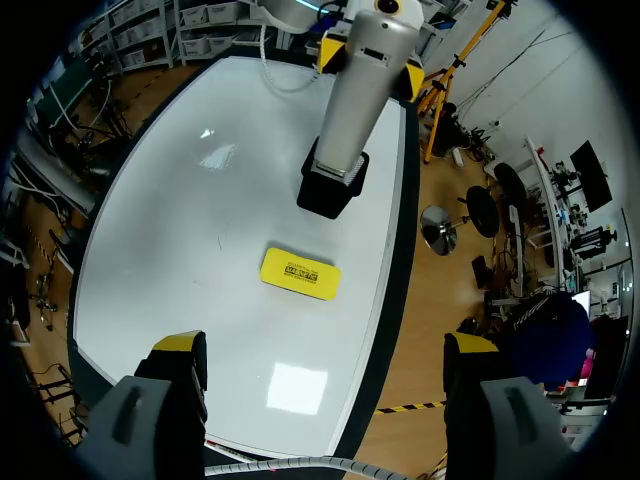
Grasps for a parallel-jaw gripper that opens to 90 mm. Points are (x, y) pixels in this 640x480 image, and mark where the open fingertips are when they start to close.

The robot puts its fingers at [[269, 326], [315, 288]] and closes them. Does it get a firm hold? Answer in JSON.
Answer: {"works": false, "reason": "finger_hits_object"}

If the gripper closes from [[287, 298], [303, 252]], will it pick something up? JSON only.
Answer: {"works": true}

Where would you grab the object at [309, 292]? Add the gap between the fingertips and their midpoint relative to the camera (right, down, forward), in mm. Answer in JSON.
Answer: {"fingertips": [[292, 298], [306, 254]], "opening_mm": 69, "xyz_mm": [-38, 46, 305]}

